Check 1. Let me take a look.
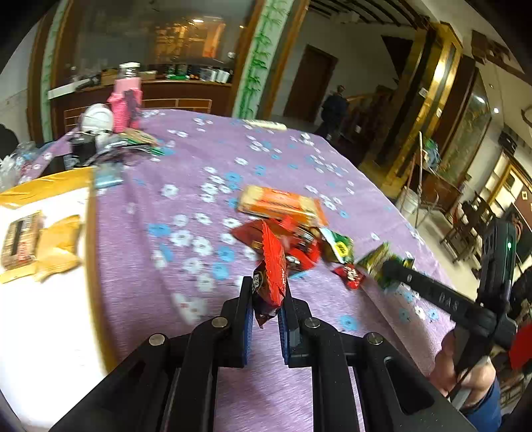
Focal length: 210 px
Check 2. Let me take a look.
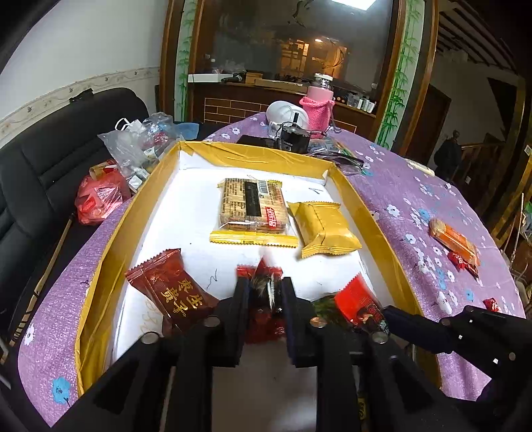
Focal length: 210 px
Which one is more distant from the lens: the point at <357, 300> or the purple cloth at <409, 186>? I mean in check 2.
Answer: purple cloth at <409, 186>
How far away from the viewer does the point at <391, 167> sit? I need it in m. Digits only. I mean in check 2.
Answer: 0.463
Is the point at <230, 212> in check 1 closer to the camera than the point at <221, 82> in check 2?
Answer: yes
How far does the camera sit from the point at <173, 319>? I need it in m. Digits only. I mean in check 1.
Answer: 0.153
